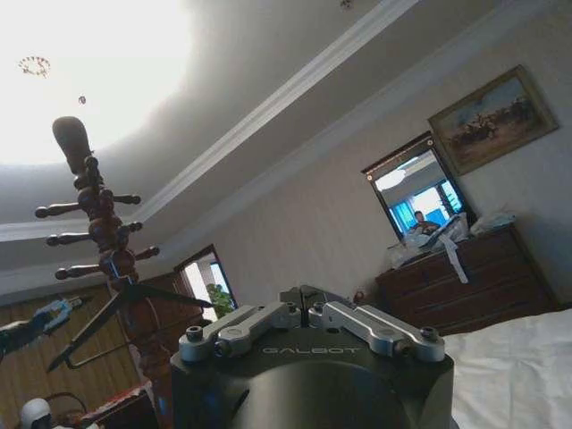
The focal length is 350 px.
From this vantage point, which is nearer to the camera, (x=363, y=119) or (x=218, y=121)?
(x=218, y=121)

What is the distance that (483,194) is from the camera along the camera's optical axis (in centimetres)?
308.3

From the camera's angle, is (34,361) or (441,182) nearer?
(441,182)

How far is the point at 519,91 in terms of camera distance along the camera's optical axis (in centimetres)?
288.7

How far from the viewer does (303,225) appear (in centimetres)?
411.9

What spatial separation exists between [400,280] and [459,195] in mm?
949

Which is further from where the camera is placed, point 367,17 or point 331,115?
point 331,115

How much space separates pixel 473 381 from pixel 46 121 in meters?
2.519

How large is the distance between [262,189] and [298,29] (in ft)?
7.534

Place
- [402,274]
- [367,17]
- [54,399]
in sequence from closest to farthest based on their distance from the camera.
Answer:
1. [367,17]
2. [402,274]
3. [54,399]

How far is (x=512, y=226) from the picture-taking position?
2575mm

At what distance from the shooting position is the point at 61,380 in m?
4.145

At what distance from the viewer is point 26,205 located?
2902mm

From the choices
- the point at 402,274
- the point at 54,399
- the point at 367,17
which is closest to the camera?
the point at 367,17

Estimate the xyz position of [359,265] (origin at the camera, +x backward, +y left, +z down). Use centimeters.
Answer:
(-376.7, -84.0, 52.1)

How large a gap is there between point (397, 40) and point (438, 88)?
75.1 centimetres

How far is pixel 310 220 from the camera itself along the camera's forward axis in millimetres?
4060

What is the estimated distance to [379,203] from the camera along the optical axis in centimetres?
360.3

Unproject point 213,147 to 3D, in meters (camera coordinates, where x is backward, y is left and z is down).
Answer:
(-3.388, 0.662, -0.674)

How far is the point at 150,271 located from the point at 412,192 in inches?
149.20

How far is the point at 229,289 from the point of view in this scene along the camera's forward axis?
481.7cm

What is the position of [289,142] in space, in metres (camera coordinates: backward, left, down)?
(-3.756, -0.081, -0.804)

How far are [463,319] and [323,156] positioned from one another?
2.121 meters
